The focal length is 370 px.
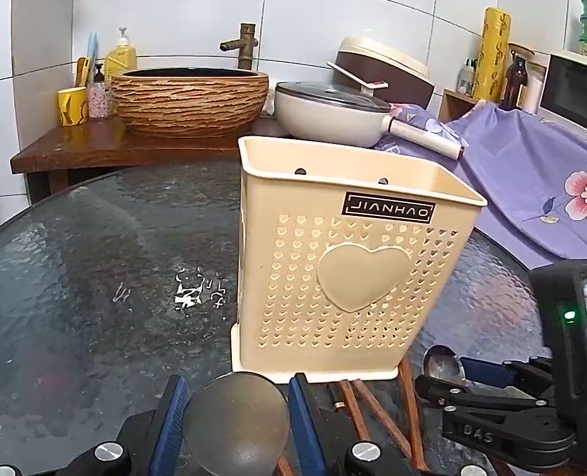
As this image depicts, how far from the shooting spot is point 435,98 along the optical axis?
124.4 cm

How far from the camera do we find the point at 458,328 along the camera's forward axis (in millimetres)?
341

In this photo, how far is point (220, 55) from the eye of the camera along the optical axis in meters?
1.031

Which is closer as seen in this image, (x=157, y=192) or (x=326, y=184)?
(x=326, y=184)

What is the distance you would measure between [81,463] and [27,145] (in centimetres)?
90.3

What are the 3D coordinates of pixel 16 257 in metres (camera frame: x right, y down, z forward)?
(-0.306, 0.012, 0.322)

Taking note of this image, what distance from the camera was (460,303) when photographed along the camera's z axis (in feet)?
1.251

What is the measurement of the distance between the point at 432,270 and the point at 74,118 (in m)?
1.004

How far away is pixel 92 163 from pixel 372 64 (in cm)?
75.1

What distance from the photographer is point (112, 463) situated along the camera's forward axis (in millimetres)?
59

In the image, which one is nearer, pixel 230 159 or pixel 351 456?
pixel 351 456

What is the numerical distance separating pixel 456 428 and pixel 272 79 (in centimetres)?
113.0

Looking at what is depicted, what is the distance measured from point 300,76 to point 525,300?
0.968 meters

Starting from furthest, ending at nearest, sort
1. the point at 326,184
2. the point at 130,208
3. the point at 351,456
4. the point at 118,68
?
1. the point at 118,68
2. the point at 130,208
3. the point at 326,184
4. the point at 351,456

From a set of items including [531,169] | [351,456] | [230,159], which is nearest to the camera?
[351,456]

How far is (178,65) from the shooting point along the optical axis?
39.94 inches

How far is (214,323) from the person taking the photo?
29.3 centimetres

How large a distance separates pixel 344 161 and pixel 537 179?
82.3 centimetres

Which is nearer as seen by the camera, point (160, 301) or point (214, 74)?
point (160, 301)

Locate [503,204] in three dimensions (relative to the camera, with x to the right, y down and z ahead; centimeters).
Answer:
(48.9, -9.3, 74.6)

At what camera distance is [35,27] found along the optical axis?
624 millimetres

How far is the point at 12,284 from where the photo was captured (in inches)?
11.19

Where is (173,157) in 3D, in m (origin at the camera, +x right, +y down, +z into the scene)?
(-0.239, -0.170, 0.710)
